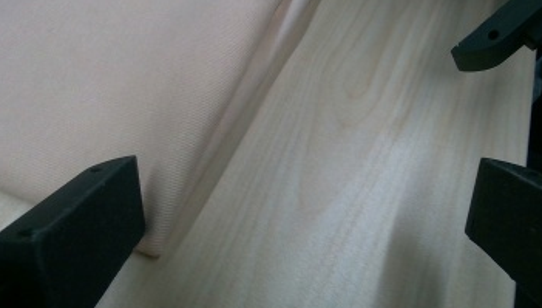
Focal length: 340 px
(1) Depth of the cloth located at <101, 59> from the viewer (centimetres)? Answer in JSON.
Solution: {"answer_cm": 12.1}
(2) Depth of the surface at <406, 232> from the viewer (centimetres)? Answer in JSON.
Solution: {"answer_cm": 10.9}
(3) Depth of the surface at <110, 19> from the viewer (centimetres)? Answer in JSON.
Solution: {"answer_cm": 12.9}
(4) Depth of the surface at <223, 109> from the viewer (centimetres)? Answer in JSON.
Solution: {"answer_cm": 11.5}
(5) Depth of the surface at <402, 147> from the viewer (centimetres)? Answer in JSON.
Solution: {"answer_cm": 12.3}
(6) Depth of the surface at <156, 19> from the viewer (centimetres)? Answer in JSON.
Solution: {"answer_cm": 12.9}
